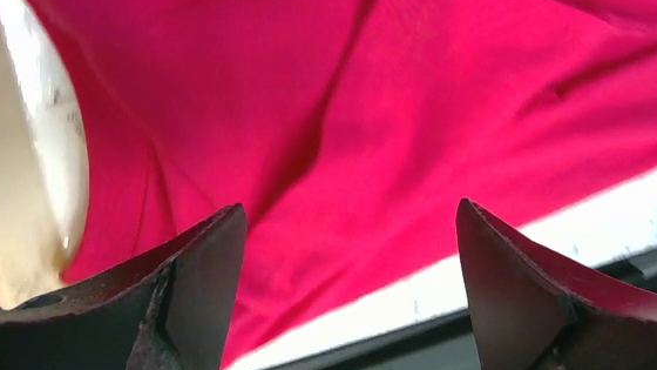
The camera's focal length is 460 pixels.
range to the cloth seen at 345,55 from gripper tips	6.3 centimeters.
